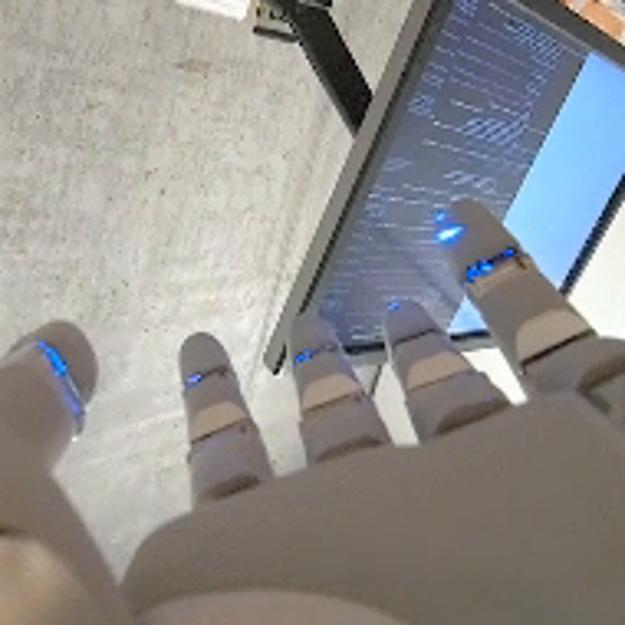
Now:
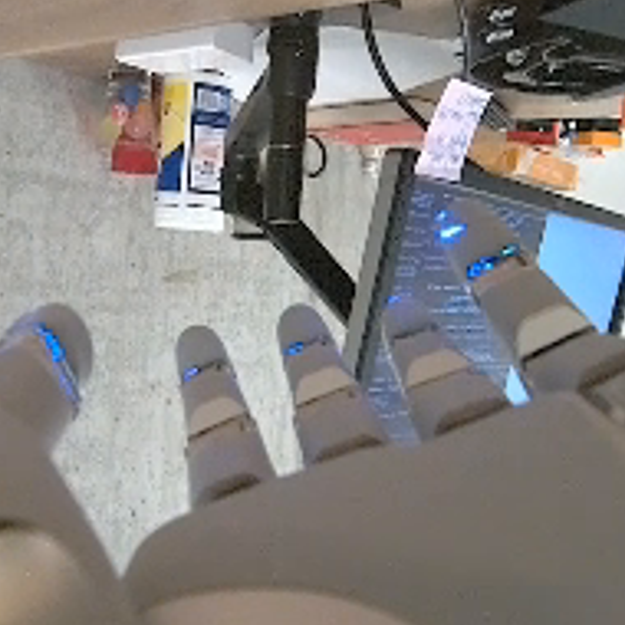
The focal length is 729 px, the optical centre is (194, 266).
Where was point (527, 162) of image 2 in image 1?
[578, 4]
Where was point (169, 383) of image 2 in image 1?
[166, 172]
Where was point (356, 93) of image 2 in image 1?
out of view
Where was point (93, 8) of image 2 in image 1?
out of view
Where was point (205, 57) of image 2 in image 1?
out of view
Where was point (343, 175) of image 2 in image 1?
out of view
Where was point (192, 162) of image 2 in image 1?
out of view
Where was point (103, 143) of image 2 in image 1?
out of view
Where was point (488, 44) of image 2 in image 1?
out of view
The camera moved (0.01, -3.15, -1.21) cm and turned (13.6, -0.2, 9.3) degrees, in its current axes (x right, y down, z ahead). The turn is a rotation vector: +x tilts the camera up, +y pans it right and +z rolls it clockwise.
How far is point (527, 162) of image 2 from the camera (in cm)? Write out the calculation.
Match in image 1: (578, 4)
Lens distortion: small, but non-square pixels can throw off triangulation
Estimated depth ≈ 154.3 cm
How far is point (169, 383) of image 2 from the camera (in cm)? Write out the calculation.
Match in image 1: (166, 172)
Lens distortion: small, but non-square pixels can throw off triangulation
Estimated depth ≈ 143.2 cm
